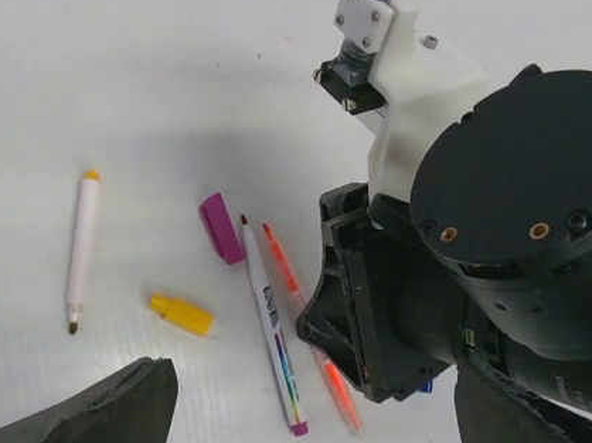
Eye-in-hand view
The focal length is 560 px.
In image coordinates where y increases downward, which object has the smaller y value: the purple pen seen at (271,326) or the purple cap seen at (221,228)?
the purple cap
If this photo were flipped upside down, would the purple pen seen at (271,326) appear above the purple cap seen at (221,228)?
yes
